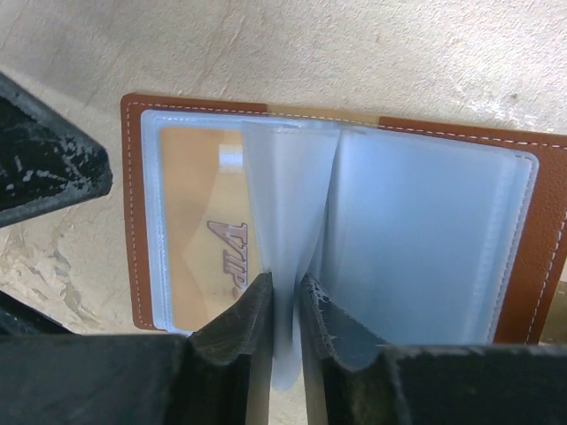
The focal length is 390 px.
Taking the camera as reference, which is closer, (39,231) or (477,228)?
(477,228)

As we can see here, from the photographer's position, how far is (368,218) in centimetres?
13.6

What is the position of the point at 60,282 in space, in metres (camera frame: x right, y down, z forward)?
(-0.110, 0.034, 0.190)

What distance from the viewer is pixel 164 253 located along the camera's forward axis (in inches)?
6.42

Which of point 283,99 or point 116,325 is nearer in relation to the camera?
point 283,99

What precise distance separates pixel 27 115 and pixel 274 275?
86 mm

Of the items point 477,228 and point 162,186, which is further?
point 162,186

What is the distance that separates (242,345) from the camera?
7.6 centimetres

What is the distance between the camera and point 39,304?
0.649 ft

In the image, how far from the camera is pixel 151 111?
0.491 ft

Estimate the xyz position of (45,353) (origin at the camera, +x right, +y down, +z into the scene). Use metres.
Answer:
(-0.020, 0.012, 0.033)

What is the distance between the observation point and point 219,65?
0.141m

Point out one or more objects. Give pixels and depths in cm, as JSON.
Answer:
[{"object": "orange card", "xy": [197, 230], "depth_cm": 15.6}, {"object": "brown leather card holder", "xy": [551, 222], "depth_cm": 12.7}]

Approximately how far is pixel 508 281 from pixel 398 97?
0.075 metres

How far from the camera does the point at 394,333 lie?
14.1 centimetres

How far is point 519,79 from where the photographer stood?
4.72 inches

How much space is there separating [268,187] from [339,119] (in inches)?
1.37

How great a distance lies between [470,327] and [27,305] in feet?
0.691
